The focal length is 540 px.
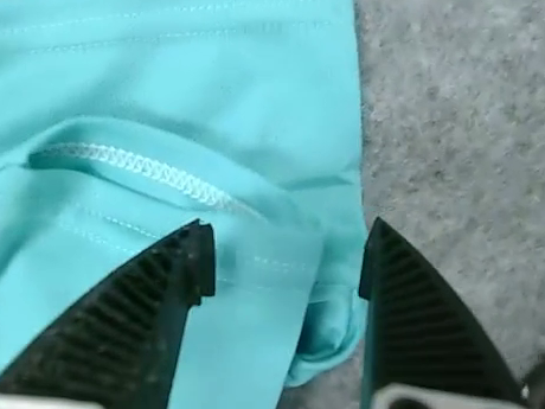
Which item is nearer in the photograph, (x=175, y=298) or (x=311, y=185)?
(x=175, y=298)

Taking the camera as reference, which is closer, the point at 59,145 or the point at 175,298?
the point at 175,298

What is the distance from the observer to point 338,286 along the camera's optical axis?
0.167 m

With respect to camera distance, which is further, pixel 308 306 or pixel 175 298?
pixel 308 306

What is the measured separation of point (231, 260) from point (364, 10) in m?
0.084

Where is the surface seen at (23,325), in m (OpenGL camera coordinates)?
(-0.074, -0.036, -0.161)

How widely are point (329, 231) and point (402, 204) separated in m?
0.027

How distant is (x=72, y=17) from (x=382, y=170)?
0.105 metres

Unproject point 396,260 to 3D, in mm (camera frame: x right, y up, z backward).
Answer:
(26, -12, -117)

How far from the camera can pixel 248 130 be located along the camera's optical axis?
16.6cm

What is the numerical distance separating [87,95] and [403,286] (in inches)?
4.17

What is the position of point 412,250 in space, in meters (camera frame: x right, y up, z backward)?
(0.031, -0.010, -0.121)

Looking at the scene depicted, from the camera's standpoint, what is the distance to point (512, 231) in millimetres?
181

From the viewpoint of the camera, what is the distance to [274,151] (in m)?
0.167

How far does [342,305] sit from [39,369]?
100 millimetres

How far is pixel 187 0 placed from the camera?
15.3 centimetres

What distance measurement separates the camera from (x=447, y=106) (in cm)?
16.7

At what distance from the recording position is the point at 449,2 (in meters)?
0.158

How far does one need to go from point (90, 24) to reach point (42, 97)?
2.6cm

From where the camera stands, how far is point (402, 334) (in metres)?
0.096

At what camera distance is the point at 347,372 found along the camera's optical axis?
19.4 cm
